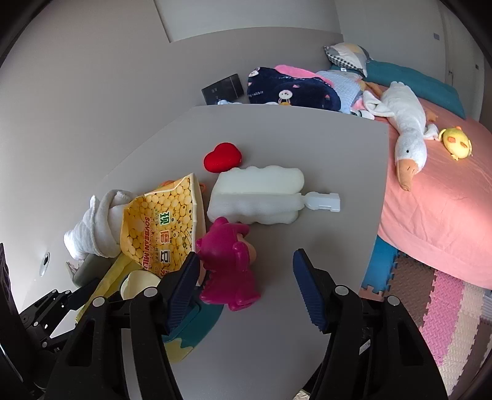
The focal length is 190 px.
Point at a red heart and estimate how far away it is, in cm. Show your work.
Location: (226, 156)
Edges: (203, 165), (239, 150)
Size in pixels = √((239 − 203)² + (165 − 150)²) = 39 px
Physical size ≈ 4.7 cm
Depth = focal length × physical size / size in pixels = 190 × 4.7 / 39 = 22.9 cm
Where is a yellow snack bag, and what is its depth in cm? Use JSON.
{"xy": [163, 224], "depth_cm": 16.7}
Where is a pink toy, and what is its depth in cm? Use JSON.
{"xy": [224, 252], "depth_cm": 12.0}
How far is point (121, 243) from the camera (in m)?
0.136
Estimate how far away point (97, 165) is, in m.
0.329
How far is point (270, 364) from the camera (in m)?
0.094
